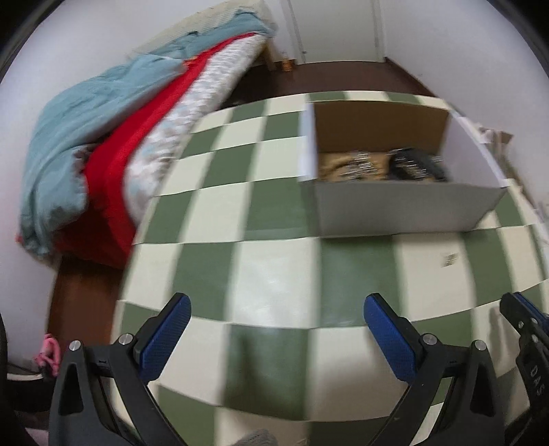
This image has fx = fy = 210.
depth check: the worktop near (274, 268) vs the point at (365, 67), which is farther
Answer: Out of the worktop near (274, 268) and the point at (365, 67), the one further from the camera is the point at (365, 67).
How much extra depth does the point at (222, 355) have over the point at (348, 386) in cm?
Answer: The point at (222, 355) sits deeper in the scene than the point at (348, 386), by 3.3 centimeters.
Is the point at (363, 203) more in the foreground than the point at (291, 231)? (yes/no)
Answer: yes
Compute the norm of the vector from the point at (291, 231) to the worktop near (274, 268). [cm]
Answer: The straight-line distance between the point at (291, 231) and the worktop near (274, 268) is 3.9 centimeters.
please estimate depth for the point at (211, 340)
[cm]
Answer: From the lens, the point at (211, 340) is about 16.2 centimeters away.
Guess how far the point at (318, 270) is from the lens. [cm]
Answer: The depth at the point at (318, 270) is 17.5 centimeters.
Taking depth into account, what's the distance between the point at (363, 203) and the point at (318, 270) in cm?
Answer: Measured in 3D, the distance from the point at (363, 203) to the point at (318, 270) is 6.8 centimeters.
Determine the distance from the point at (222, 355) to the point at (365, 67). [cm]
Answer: Straight-line distance, the point at (222, 355) to the point at (365, 67): 229.2 centimeters.
